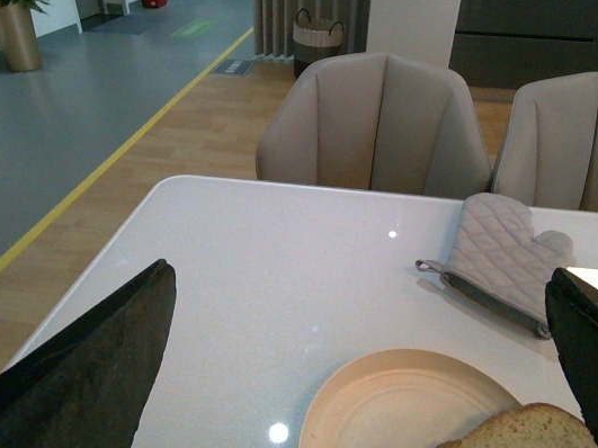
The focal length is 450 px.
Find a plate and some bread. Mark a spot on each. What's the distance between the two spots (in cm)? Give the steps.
Plate: pixel (398, 403), depth ~ 45.0 cm
Bread: pixel (532, 427), depth ~ 38.3 cm
Gap across the image ~ 10.4 cm
Depth gap = 45.0 - 38.3 = 6.7 cm
Total distance = sqrt(gap across the image**2 + depth gap**2) = sqrt(10.4**2 + 6.7**2) = 12.4 cm
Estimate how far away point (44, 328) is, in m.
0.53
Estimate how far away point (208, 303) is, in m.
0.57
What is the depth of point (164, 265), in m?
0.10
